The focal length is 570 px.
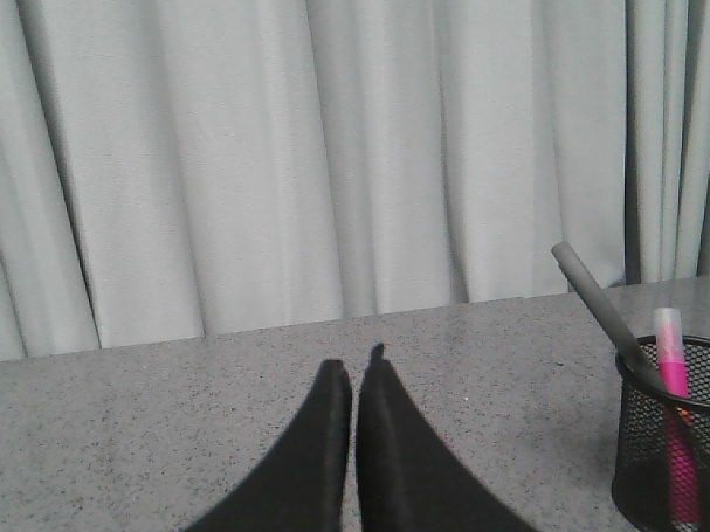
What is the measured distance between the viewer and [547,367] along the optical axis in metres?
0.54

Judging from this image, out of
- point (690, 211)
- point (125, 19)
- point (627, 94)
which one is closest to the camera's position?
point (125, 19)

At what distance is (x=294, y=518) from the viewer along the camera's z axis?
65 mm

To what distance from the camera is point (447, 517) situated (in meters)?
0.07

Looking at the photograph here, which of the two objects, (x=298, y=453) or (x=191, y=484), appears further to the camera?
(x=191, y=484)

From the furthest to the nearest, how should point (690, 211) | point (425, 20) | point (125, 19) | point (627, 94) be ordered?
point (690, 211), point (627, 94), point (425, 20), point (125, 19)

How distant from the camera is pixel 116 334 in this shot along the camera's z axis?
610 millimetres

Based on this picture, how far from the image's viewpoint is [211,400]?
51.2 centimetres

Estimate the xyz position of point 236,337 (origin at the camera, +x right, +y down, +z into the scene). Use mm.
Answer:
(-127, 77, 628)

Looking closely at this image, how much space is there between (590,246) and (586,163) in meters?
0.11

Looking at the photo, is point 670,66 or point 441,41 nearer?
point 441,41

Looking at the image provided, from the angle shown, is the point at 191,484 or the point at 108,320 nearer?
the point at 191,484

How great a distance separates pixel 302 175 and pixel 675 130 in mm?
462

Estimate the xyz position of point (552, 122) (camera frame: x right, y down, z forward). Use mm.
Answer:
(221, -161, 640)

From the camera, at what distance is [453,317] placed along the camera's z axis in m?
0.66

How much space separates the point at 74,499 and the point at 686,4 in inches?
30.57

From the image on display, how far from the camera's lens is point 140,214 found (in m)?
0.57

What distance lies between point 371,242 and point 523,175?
0.618ft

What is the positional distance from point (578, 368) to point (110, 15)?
529 mm

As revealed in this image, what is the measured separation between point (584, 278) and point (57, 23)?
0.47 metres

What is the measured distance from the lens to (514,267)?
692 millimetres

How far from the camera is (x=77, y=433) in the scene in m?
0.47

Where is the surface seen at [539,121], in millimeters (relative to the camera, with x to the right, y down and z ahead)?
(203, -160, 630)
